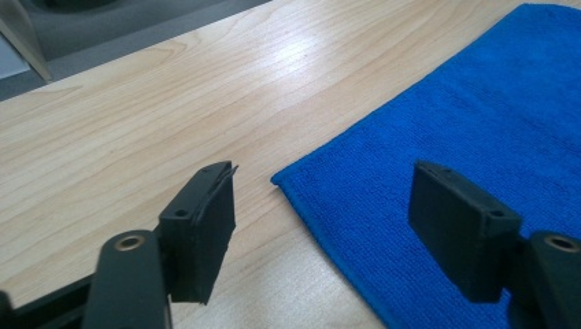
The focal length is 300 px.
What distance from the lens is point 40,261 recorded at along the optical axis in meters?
0.141

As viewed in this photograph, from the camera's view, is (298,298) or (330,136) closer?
(298,298)

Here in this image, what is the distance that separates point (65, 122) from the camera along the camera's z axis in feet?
0.629

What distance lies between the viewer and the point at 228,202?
0.307 feet

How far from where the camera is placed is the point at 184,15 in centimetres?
133.3

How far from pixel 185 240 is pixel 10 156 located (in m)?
0.181

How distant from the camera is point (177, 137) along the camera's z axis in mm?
184

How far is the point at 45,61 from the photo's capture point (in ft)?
3.802

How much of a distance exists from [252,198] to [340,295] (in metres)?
0.065

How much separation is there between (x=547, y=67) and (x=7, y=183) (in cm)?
36.0

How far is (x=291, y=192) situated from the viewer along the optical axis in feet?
0.519

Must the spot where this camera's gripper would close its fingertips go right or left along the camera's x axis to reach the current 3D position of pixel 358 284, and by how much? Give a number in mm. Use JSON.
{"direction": "right", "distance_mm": 20}

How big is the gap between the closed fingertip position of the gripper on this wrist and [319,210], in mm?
43

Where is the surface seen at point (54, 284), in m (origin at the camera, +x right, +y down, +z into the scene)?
(-0.108, 0.055, 0.135)

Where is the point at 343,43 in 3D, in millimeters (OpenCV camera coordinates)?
(42, -98, 239)

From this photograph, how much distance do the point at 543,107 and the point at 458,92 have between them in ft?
0.175

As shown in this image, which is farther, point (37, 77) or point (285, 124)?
point (37, 77)

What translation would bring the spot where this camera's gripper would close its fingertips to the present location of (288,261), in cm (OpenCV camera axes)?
(-1.1, 3.8, 2.7)

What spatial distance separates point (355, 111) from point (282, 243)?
100mm

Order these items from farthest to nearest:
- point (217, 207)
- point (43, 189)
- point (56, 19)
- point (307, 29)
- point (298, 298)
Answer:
point (56, 19) > point (307, 29) > point (43, 189) > point (298, 298) > point (217, 207)

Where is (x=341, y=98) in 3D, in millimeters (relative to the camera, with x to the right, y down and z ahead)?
(35, -45, 203)

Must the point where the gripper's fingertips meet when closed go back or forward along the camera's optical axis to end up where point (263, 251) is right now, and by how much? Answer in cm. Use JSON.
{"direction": "forward", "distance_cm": 3.0}

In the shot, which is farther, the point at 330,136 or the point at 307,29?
the point at 307,29

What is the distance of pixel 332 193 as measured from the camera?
0.519ft

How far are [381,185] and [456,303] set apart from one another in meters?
0.064

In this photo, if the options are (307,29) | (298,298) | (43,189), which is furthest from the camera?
(307,29)

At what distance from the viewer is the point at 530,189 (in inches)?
6.28
